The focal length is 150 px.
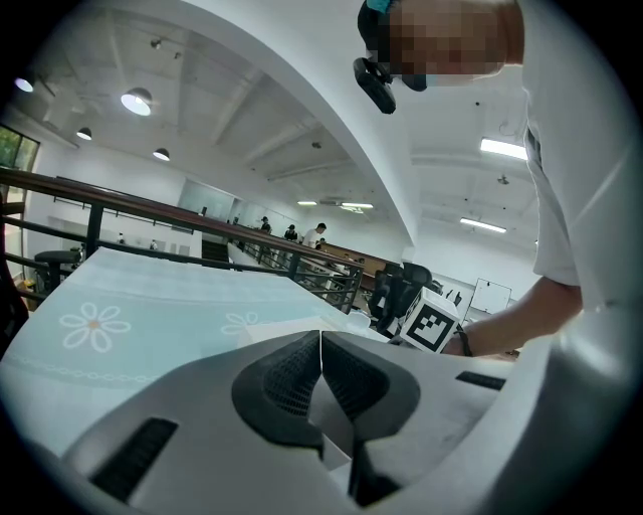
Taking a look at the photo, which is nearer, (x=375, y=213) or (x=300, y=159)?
(x=300, y=159)

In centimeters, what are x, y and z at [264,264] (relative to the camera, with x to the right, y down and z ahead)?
(-162.6, 19.4, 424.1)

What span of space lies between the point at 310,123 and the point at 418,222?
421.2 centimetres

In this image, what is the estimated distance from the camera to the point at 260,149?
4.135m

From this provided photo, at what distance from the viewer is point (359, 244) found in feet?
18.548

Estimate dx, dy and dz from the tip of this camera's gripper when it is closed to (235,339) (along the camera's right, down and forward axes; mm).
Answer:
(-210, 142, 197)

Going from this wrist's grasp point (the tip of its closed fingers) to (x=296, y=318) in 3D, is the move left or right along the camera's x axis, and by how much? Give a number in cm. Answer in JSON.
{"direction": "left", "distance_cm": 9.5}

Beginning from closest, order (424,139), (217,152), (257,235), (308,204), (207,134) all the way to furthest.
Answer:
1. (257,235)
2. (424,139)
3. (207,134)
4. (217,152)
5. (308,204)

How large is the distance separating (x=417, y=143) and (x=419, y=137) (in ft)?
0.540

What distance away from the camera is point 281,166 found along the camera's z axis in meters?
5.021

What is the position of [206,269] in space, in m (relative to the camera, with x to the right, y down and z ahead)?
(-0.552, 0.057, 0.631)

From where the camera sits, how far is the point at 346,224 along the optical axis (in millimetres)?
5970

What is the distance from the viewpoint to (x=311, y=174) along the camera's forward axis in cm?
482.9

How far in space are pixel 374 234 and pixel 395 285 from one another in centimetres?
432.9

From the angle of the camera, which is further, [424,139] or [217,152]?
[217,152]

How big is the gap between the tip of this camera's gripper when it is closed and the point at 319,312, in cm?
57.5

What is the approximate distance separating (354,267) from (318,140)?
3.256 metres

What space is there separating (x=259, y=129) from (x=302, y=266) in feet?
12.628

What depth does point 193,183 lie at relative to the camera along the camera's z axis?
13.946 ft

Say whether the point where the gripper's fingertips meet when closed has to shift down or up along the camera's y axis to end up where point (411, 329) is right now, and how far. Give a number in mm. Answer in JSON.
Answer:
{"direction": "down", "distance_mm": 49}

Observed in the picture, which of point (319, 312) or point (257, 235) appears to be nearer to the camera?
point (319, 312)

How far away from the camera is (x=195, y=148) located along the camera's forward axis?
3.614 meters

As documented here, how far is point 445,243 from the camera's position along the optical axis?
4115 millimetres

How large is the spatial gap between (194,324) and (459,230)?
604.9 cm

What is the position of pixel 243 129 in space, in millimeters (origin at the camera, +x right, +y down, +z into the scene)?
(-2165, -3594, 3232)

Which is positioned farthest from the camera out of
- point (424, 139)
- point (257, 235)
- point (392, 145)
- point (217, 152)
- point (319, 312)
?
point (217, 152)

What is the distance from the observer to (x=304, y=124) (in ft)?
9.021
